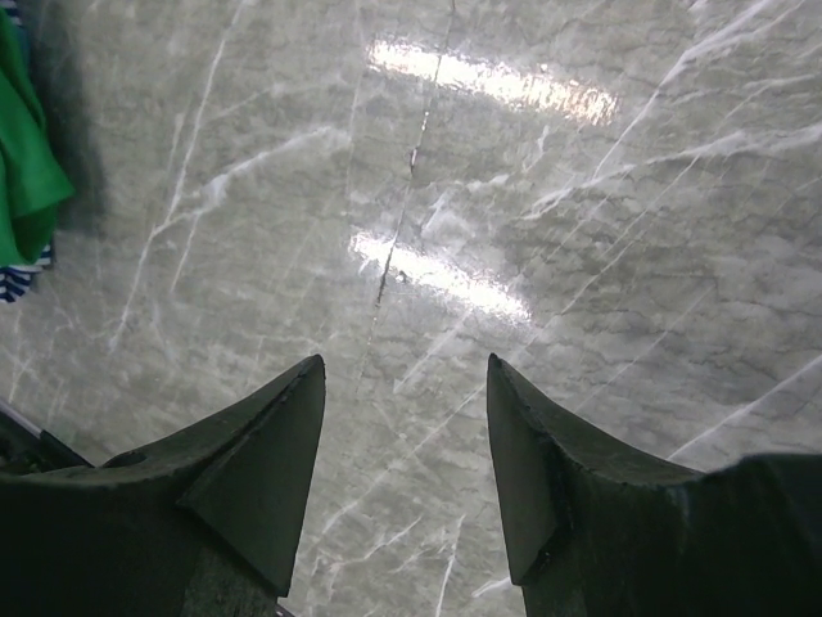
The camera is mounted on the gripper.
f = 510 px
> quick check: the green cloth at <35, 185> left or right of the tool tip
left
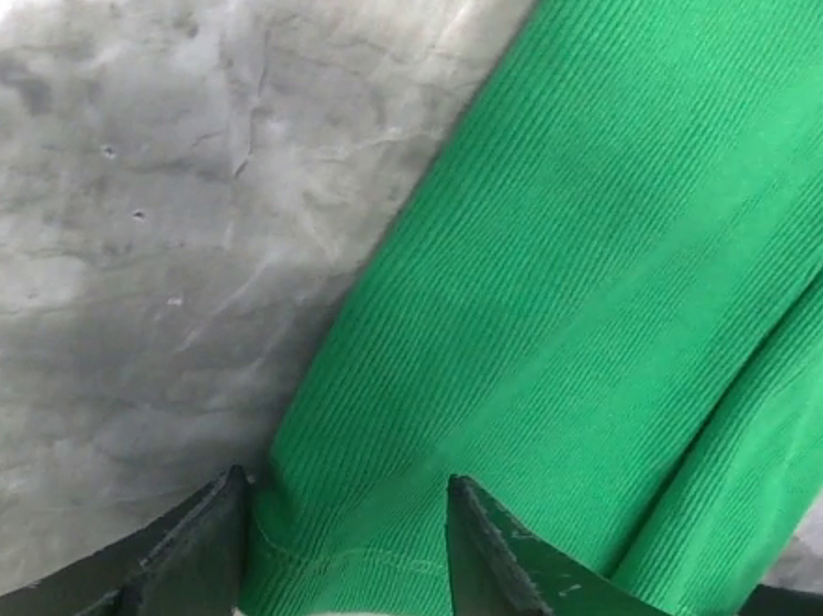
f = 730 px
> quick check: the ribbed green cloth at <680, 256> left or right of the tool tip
right
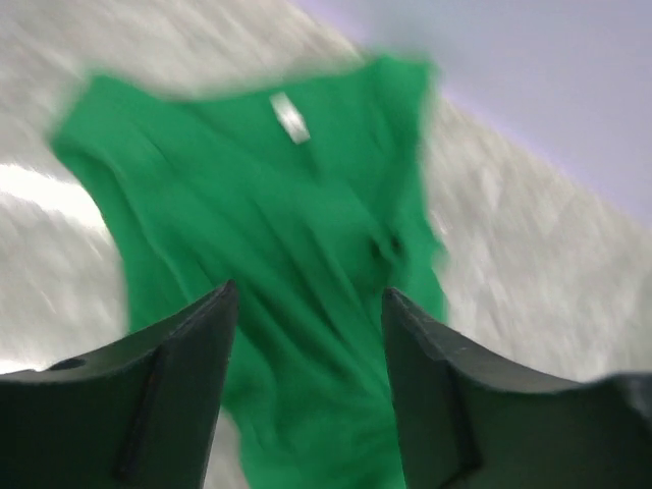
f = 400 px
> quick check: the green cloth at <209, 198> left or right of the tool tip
left
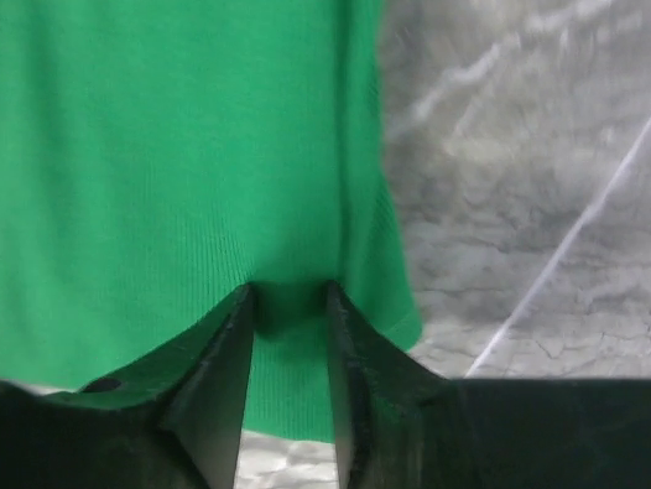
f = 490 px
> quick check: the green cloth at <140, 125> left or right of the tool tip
left
